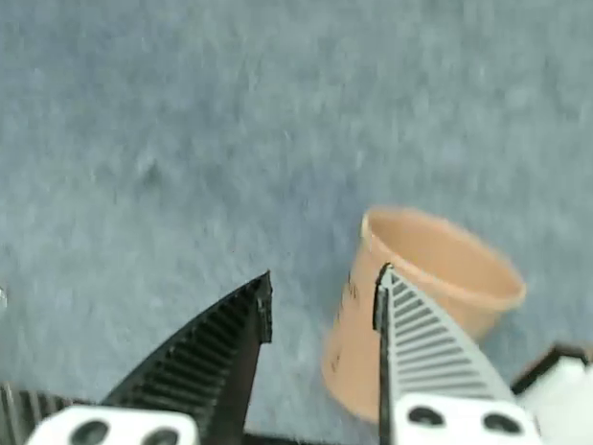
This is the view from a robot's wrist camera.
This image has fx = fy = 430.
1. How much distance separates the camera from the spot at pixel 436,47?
Seen from the camera, the spot at pixel 436,47 lies at a depth of 8.2 inches.
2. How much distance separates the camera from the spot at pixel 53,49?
Seen from the camera, the spot at pixel 53,49 lies at a depth of 10.4 inches.
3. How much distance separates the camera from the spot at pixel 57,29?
Seen from the camera, the spot at pixel 57,29 lies at a depth of 10.3 inches.
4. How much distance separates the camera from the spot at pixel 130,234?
Seen from the camera, the spot at pixel 130,234 lies at a depth of 11.0 inches.
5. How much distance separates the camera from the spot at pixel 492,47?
Seen from the camera, the spot at pixel 492,47 lies at a depth of 7.9 inches.
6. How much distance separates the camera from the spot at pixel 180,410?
Seen from the camera, the spot at pixel 180,410 lies at a depth of 3.2 inches.
